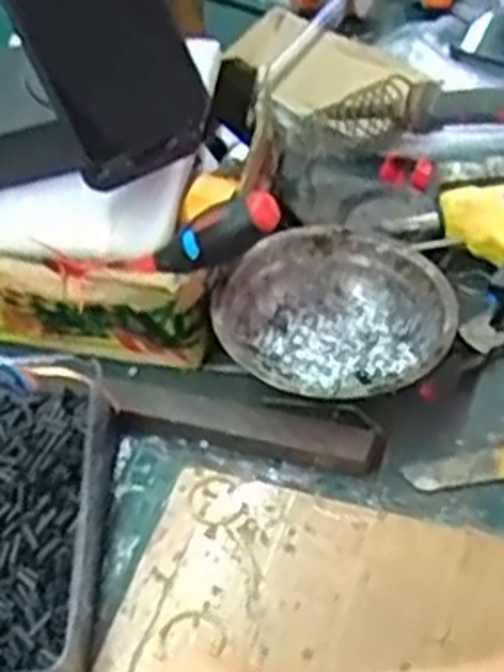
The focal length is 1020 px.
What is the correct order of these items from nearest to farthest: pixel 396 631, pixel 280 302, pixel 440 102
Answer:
pixel 396 631, pixel 440 102, pixel 280 302

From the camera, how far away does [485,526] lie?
497mm

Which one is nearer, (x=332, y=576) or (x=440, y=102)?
(x=332, y=576)

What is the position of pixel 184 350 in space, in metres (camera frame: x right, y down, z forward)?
(-0.038, 0.008, 0.582)

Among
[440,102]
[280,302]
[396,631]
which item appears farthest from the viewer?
[280,302]

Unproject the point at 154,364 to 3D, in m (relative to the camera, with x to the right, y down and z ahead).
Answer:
(-0.057, 0.017, 0.595)

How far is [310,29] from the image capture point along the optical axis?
79.7 centimetres

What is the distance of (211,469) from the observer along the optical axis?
21.17 inches

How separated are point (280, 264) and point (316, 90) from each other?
0.646 feet

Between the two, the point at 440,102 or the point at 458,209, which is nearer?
the point at 440,102

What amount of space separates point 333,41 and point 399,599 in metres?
0.449

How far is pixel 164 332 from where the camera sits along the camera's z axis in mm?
566

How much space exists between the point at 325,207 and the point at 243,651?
301 mm

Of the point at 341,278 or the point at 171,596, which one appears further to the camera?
the point at 341,278

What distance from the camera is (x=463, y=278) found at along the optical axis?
620 millimetres

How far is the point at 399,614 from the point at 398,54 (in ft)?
1.374

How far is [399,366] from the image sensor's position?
553mm

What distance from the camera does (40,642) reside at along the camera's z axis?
0.458 metres

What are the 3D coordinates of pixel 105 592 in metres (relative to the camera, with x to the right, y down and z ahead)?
(-0.070, 0.124, 0.490)

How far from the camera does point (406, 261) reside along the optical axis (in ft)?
1.934

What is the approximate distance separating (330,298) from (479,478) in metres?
0.151

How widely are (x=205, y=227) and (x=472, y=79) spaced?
28.8cm

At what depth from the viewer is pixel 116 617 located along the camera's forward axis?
0.483 meters
